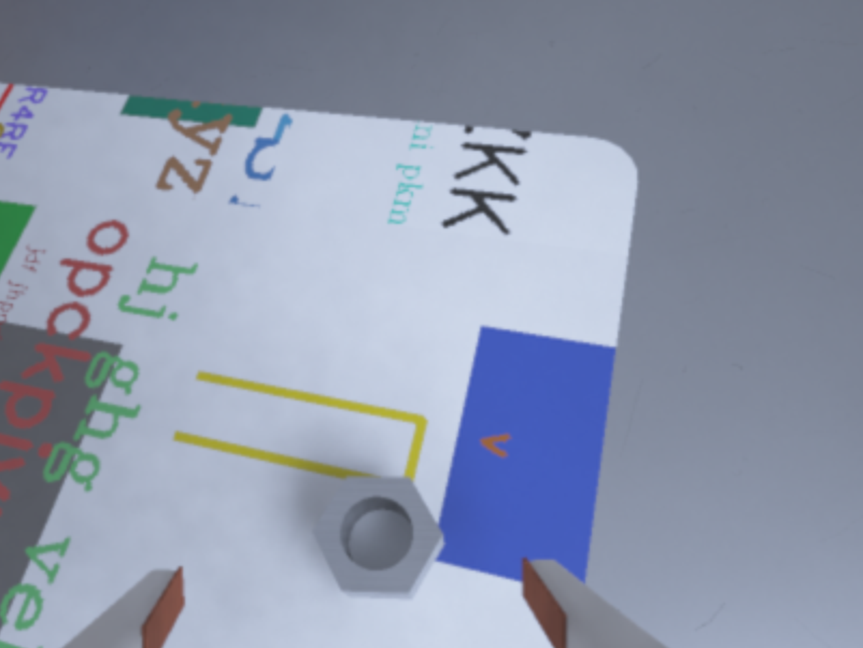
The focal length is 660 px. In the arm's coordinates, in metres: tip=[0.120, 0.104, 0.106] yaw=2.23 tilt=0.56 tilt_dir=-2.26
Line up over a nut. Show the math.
Nut: at (360, 504)
Spot straight below the gripper: (364, 590)
Gap right in the image ≈ -0.001 m
Gap up in the image ≈ 0.020 m
Image right, in the arm's axes = (cos(yaw), sin(yaw)) = (cos(2.23), sin(2.23)) = (-0.612, 0.790)
Image up, in the arm's axes = (-sin(yaw), cos(yaw)) = (-0.790, -0.612)
Move = gap right * image right + gap up * image up = -0.001 * (-0.612, 0.790) + 0.020 * (-0.790, -0.612) = (-0.015, -0.013) m
Target = tip + move = (0.120, 0.104) + (-0.015, -0.013) = (0.105, 0.091) m
Distance to move = sqrt((-0.015)^2 + (-0.013)^2) = 0.01985 m
Lined up to begin with (within 0.02 m)? 0.01985 < 0.02, so yes
